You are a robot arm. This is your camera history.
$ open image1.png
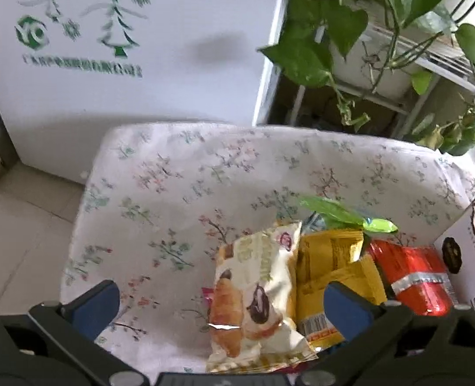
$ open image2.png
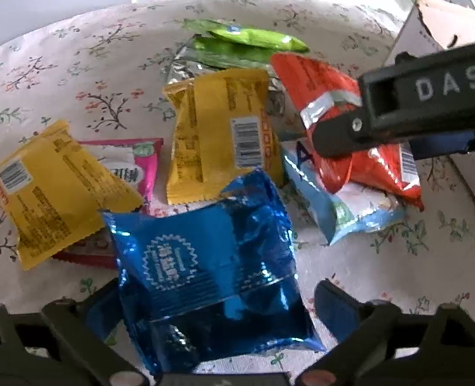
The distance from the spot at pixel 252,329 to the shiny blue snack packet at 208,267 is three centimetres.
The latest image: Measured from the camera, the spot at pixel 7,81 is twenty-three centimetres away.
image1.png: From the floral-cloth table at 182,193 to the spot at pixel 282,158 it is thirteen centimetres.
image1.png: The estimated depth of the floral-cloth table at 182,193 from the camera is thirty-four centimetres.
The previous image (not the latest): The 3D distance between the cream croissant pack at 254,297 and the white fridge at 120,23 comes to thirty-three centimetres.
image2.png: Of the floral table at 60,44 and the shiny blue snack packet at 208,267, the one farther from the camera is the floral table.
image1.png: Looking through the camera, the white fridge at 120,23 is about thirty-three centimetres away.
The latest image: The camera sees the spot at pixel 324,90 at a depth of seventeen centimetres.
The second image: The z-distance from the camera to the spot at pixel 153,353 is eleven centimetres.
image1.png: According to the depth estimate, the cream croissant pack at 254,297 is twenty-one centimetres from the camera.
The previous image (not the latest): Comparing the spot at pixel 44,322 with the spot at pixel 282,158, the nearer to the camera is the spot at pixel 44,322.
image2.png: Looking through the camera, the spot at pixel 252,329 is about eleven centimetres away.
